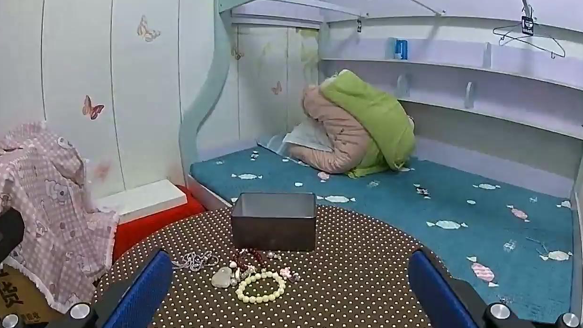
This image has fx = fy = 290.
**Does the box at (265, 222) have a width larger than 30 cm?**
nope

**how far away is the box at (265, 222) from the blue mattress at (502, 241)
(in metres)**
0.953

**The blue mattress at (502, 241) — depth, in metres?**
0.870

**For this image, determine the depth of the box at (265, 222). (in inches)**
18.7

